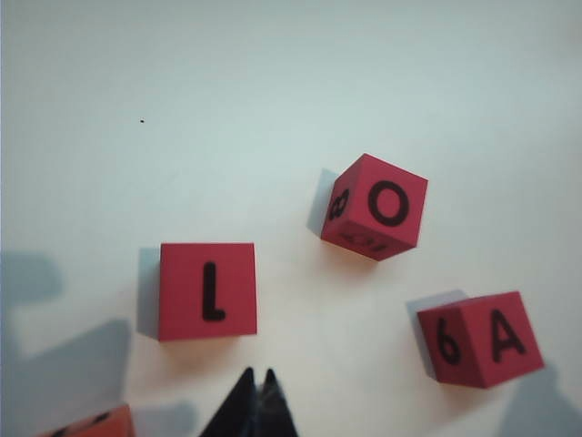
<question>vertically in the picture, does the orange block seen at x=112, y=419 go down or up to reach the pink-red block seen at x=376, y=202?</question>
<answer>up</answer>
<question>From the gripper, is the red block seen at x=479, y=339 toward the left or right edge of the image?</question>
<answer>right</answer>
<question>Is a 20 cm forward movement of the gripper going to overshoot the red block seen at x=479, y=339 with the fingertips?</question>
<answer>Yes.</answer>
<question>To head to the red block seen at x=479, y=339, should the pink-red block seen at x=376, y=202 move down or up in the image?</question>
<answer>down</answer>
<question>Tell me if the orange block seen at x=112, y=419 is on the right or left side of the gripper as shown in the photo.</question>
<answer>left</answer>
